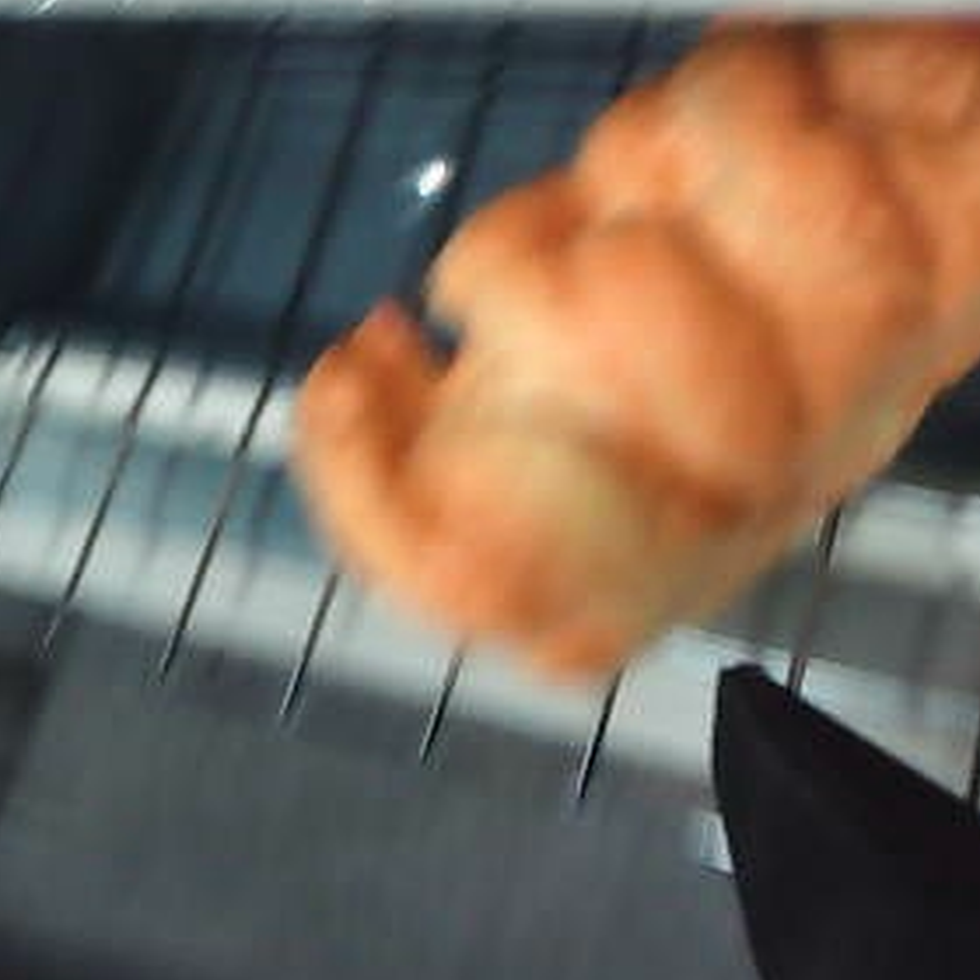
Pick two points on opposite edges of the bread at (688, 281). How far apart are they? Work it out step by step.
Actual size ~ 5.5 cm
Opposite edges: (574, 154), (866, 479)
Size in pixels = sqrt((866 - 574)**2 + (479 - 154)**2) = 437 px
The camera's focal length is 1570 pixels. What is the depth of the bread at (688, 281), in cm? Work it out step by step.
Distance from the camera = focal length * actual size / size in pixels = 1570 * 5.5 / 437 = 19.8 cm
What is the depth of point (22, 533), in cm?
36.6
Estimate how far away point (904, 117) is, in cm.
18.1
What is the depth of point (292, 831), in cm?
30.6
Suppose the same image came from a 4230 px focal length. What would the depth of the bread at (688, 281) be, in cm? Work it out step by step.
Distance from the camera = focal length * actual size / size in pixels = 4230 * 5.5 / 437 = 53.2 cm
